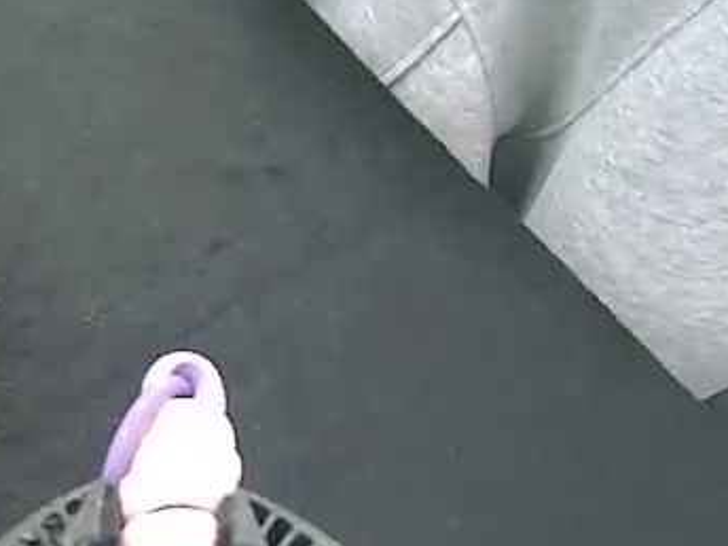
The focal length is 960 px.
Need depth of point (612,369) from the camera. Give it in cm. 41.3
Point (475,409) or point (331,75), which one's closer? point (475,409)
Is point (41,290) further back in the scene than point (390,212)? Yes or no? No.
How far apart, point to point, are point (130,269) and point (331,75)? Give it in cm. 14.3
Along the viewing direction, how far away is point (119,388)? Give it in cm. 33.8
So how far away from us is point (130,269) in this picture? Give it in cm. 36.4
